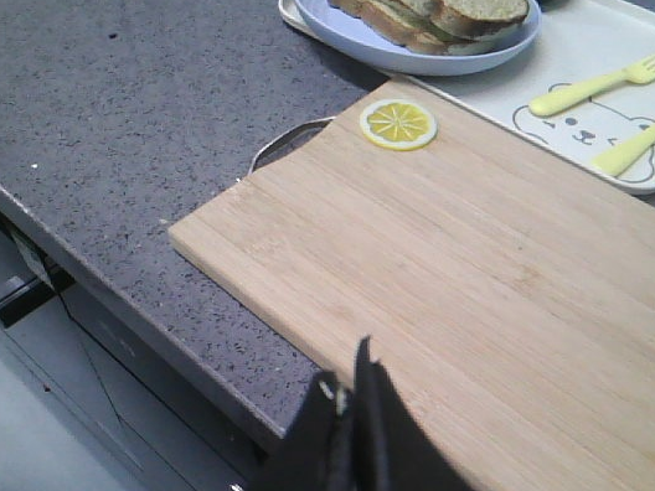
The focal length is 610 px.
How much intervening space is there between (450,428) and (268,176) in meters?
0.204

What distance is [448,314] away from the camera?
0.347 metres

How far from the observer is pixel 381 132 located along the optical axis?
0.448m

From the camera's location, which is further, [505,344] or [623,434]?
[505,344]

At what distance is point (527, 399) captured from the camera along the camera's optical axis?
12.34 inches

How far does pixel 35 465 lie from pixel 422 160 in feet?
3.419

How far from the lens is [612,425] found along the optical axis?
12.03 inches

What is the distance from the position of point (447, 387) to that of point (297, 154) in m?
0.197

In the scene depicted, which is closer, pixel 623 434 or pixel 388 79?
pixel 623 434

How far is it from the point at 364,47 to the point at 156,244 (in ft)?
0.755

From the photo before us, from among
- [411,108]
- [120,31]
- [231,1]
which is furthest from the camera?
[231,1]

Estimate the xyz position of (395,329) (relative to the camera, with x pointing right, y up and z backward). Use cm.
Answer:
(3.8, -4.7, -33.9)

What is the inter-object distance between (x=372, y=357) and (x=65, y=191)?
0.791 feet

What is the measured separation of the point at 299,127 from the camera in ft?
1.544

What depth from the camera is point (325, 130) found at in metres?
0.450

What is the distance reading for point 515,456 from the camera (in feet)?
0.963

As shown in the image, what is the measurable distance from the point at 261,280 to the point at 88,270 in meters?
0.111

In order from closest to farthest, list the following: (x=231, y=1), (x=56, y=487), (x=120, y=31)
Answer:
(x=120, y=31)
(x=231, y=1)
(x=56, y=487)

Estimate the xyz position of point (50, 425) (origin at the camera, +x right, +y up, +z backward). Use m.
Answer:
(-0.532, -0.346, -1.192)

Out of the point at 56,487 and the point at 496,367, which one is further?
the point at 56,487

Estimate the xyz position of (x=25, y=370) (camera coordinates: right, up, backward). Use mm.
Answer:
(-614, -253, -1264)

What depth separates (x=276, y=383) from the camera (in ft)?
1.087

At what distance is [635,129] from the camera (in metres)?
0.493
